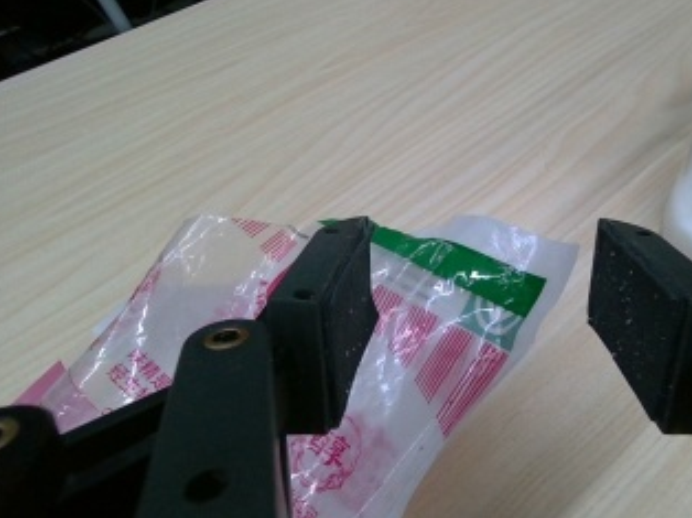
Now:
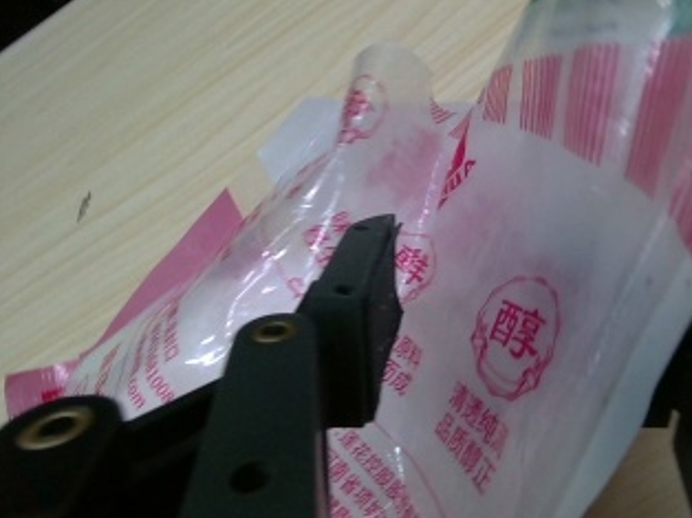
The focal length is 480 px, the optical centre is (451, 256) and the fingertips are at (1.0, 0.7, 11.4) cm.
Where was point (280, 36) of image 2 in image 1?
[114, 206]
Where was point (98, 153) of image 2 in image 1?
out of view
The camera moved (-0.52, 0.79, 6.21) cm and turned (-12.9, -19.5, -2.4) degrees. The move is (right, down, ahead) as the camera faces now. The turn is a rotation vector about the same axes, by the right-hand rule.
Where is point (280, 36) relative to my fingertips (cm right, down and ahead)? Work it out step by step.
In image 1: (114, 206)
Lens distortion: small
Without the rotation = (114, 206) rotated by (12.9, 19.5, 2.4) degrees = (312, 99)
Disparity in y = 99 − 36 = 63 px
Pixels from centre = 99 − 256 = -157 px
Depth = (focal length × move down − pixels from centre × move ahead) / disparity = (480 × 0.79 − (-157) × 6.21) / 63 = (379.2 − (-974.97)) / 63 = 1354.17 / 63 = 21.5 cm
Right of the camera = (x − centre x) × depth / focal length = (280 − 451) × 21.5 / 480 = -7.7 cm
Down from the camera = (y − centre y) × depth / focal length = (36 − 256) × 21.5 / 480 = -9.9 cm
From the fingertips = (right, down, depth) − fingertips = (-7.7, -9.9, 21.5) − (1.0, 0.7, 11.4) = (-8.7, -10.6, 10.1) cm
Is that point where the fingertips would close? no
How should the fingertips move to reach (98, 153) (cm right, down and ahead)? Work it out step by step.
In image 1: out of view, so can't triangulate
Depth ≈ 23.4 cm
Right of the camera ≈ -17.5 cm
Down from the camera ≈ -5.1 cm
From the fingertips = (right, down, depth) − fingertips = (-17.5, -5.1, 23.4) − (1.0, 0.7, 11.4) = (-18.5, -5.8, 12.0) cm
Is that point where the fingertips would close? no
